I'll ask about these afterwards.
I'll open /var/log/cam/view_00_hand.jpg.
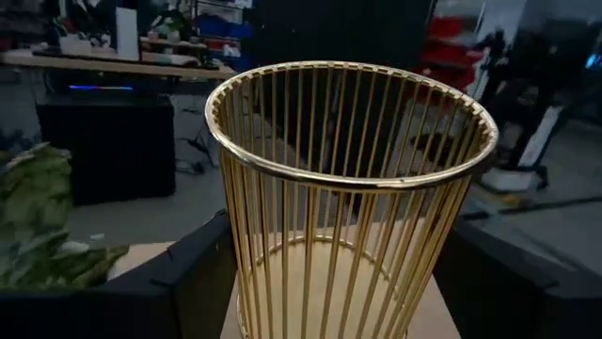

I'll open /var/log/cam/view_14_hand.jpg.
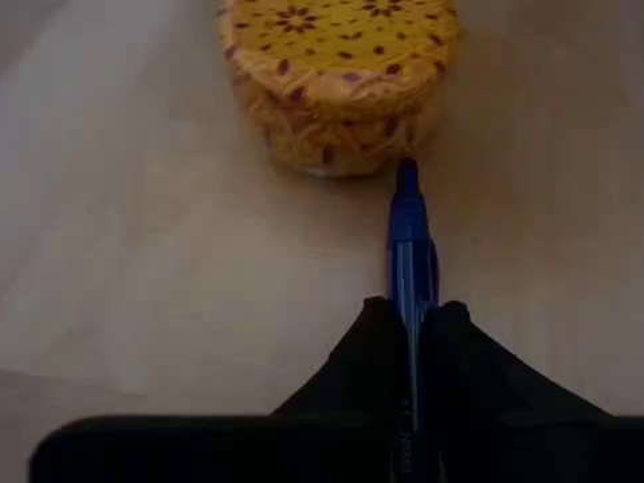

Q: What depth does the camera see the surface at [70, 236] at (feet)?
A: Around 0.4 ft.
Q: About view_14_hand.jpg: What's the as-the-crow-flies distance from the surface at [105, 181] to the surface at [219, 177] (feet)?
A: About 0.1 ft, straight-line.
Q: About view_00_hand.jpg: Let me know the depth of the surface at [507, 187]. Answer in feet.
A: Looks like 8.4 ft.
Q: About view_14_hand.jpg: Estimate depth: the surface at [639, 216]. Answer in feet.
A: Close to 0.3 ft.
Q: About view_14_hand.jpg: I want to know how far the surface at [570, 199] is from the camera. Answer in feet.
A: Close to 0.3 ft.
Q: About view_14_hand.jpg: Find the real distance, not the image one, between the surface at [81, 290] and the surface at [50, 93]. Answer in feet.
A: That's roughly 0.2 ft.
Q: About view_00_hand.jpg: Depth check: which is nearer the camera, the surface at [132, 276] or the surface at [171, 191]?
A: It's the surface at [132, 276].
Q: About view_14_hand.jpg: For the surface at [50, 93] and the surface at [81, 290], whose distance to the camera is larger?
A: It would be the surface at [50, 93].
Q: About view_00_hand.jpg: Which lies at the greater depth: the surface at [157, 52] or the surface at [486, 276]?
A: The surface at [157, 52] is farther.
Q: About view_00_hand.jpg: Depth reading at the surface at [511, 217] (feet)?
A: That's 7.1 ft.
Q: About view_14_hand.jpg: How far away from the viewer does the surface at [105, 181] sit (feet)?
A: About 0.4 ft.
